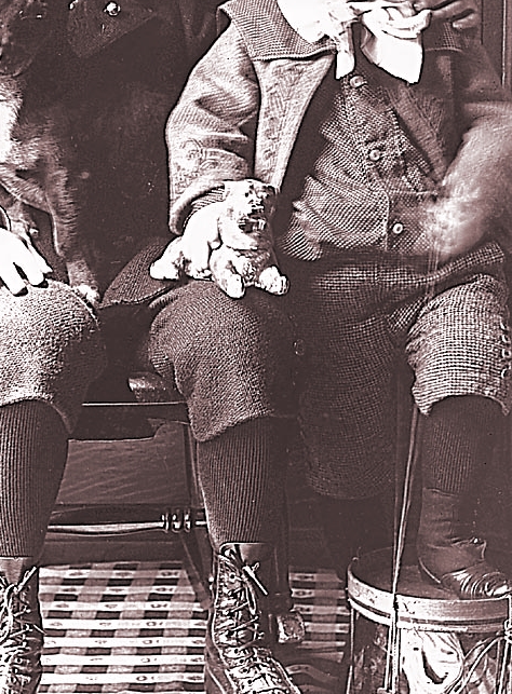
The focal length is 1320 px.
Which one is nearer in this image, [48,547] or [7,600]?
[7,600]

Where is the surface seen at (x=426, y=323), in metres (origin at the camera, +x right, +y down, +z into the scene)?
(0.19, -0.03, 1.47)

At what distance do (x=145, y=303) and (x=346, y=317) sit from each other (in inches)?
9.0

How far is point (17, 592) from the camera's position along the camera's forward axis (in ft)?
4.51

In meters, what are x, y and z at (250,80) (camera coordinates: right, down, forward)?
(-0.01, -0.30, 1.48)

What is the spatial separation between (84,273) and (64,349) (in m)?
0.18

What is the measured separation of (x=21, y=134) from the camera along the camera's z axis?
1.51m

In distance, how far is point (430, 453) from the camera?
1453 mm

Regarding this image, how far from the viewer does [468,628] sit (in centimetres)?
137

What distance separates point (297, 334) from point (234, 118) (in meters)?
0.25

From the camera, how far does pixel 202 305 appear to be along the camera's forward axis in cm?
143

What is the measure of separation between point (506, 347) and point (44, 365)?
498mm

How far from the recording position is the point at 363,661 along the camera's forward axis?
1.43 metres

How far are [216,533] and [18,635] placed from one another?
0.23 m

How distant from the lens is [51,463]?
54.5 inches

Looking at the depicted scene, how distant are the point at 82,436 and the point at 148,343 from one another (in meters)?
0.13

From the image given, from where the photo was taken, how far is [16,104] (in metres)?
1.51

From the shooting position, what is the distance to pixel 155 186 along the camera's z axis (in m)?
1.52

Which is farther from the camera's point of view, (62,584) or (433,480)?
(62,584)

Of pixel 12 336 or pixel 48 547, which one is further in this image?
pixel 48 547

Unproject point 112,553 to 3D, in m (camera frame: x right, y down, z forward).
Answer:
(-0.19, 0.27, 1.75)
